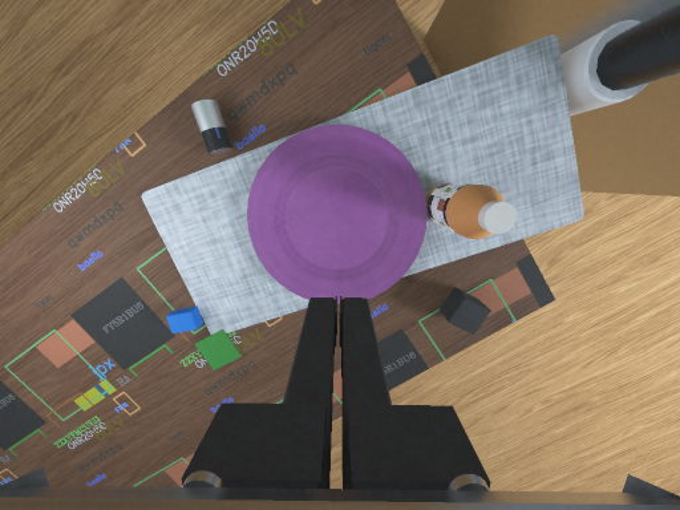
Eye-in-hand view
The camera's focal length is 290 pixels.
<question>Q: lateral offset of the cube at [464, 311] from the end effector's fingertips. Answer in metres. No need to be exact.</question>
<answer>0.18 metres right</answer>
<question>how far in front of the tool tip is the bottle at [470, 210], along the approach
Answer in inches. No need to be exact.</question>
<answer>7 inches</answer>
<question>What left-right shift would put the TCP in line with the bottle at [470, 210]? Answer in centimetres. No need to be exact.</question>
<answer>13 centimetres right</answer>
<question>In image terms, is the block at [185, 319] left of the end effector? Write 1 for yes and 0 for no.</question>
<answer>1</answer>
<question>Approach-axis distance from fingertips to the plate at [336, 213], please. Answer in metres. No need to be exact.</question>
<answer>0.31 metres</answer>
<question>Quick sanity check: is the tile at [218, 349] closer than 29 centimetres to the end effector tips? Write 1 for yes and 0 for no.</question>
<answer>0</answer>
